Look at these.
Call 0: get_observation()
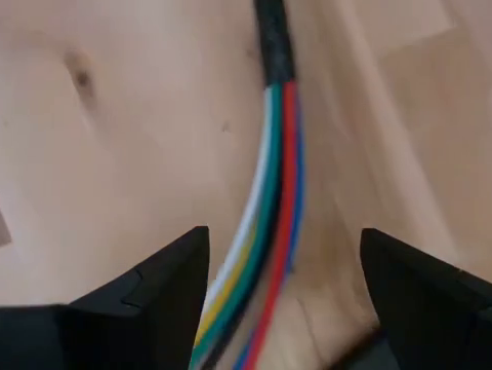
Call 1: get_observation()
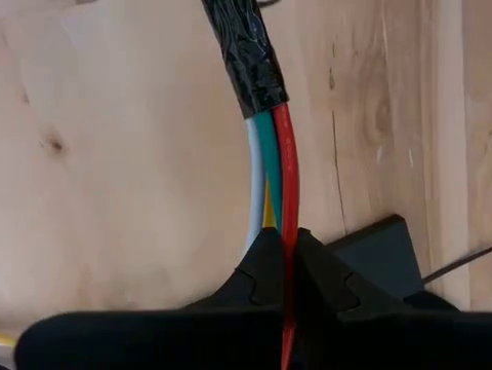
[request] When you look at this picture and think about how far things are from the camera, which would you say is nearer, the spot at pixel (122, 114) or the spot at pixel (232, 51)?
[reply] The spot at pixel (232, 51)
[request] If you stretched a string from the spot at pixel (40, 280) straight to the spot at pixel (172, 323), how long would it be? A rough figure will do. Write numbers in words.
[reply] Eighteen centimetres
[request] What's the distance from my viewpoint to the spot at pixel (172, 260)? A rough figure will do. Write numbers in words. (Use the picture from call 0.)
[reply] Eight centimetres
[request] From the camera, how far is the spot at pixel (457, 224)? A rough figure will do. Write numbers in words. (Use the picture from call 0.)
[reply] Sixteen centimetres
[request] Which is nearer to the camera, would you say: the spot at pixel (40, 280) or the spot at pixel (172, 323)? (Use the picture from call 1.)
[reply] The spot at pixel (172, 323)
